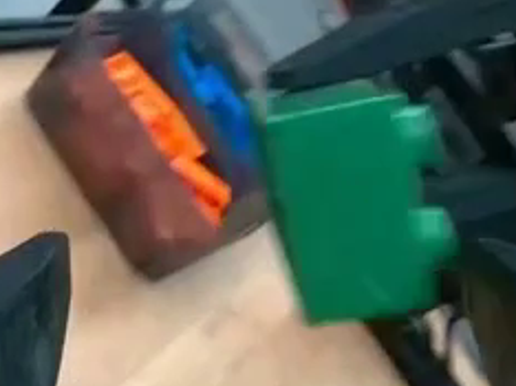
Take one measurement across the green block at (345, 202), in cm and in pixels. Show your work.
Actual size ~ 2.2 cm
Endpoints: (274, 214), (420, 191)
Size in the image = sqrt((420 - 274)**2 + (214 - 191)**2) = 148 px
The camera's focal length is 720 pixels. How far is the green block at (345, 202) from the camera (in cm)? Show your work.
Depth = focal length * actual size / size in the image = 720 * 2.2 / 148 = 10.7 cm
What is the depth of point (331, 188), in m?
0.108
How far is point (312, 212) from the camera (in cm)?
10.9
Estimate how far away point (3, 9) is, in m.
1.966
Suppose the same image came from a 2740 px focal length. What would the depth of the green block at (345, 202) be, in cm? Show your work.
Depth = focal length * actual size / size in the image = 2740 * 2.2 / 148 = 40.7 cm
